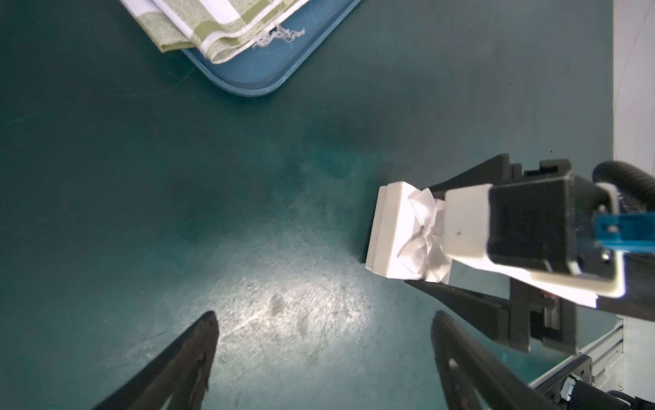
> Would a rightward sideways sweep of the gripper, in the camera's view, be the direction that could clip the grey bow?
yes
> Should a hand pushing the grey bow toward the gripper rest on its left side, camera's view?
no
